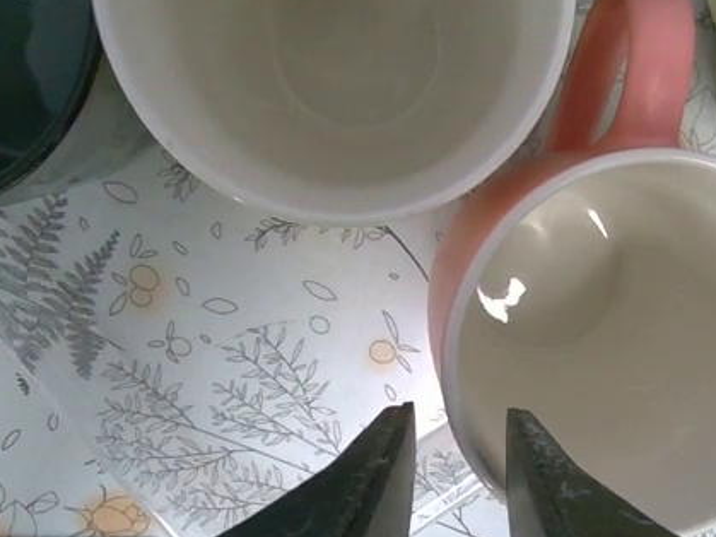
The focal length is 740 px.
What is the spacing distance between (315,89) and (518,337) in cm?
9.5

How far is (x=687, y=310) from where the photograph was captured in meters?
0.179

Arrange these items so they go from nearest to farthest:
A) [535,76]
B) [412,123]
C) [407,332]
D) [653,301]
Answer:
1. [535,76]
2. [653,301]
3. [412,123]
4. [407,332]

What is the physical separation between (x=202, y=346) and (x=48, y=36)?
0.099 m

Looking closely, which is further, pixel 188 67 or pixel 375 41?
pixel 375 41

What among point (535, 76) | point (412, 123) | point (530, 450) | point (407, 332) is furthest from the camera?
point (407, 332)

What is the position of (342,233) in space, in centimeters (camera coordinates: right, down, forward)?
(-0.4, -1.1, 23.9)

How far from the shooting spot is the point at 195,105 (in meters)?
0.139

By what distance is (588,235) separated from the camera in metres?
0.216

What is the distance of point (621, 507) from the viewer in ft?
0.286

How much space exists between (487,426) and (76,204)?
0.151 metres

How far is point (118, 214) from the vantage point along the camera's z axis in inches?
9.46

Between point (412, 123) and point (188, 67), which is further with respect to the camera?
point (412, 123)

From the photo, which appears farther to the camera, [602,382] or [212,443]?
[212,443]

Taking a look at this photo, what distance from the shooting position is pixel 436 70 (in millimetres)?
220

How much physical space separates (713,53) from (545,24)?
0.407 feet

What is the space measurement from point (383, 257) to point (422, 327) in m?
0.027

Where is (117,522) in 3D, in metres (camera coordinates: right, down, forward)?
(-0.081, 0.087, 0.258)

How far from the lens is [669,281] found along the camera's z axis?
0.614 ft

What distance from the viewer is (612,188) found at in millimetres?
196

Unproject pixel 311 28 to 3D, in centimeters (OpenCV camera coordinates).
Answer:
(-1.2, -6.9, 22.3)

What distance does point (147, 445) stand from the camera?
0.253 metres

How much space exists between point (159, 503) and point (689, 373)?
0.589ft
